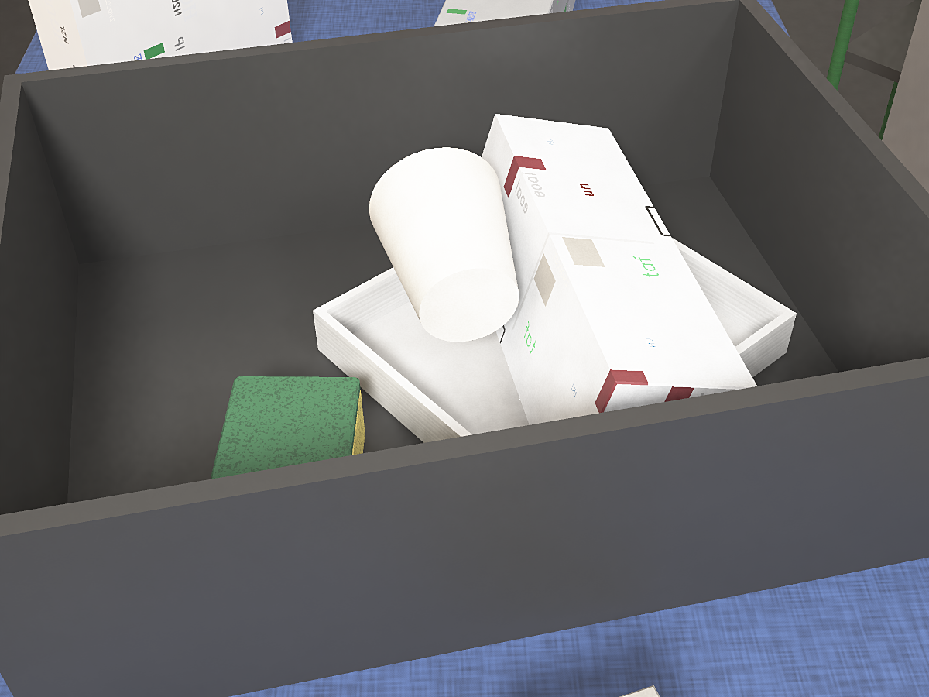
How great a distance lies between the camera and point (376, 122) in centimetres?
62.2

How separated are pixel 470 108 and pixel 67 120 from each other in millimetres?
215

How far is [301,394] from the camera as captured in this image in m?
0.511

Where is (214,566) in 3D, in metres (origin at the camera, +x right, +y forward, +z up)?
(-0.087, 0.390, -0.076)

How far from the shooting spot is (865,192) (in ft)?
1.704

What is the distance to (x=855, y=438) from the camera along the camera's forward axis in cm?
42.1

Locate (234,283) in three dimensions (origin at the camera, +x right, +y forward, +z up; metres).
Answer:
(-0.129, 0.628, 0.036)

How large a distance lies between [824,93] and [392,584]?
0.320 meters

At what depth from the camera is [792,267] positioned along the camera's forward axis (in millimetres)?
606

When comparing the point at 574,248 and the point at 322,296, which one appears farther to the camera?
the point at 322,296

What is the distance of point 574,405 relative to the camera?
0.479 metres

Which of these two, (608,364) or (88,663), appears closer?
(88,663)

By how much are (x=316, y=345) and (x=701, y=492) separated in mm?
243

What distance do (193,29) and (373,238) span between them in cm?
20.5

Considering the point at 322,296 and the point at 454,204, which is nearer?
the point at 454,204

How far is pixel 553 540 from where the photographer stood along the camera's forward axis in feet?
1.389

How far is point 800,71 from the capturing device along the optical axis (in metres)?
0.564
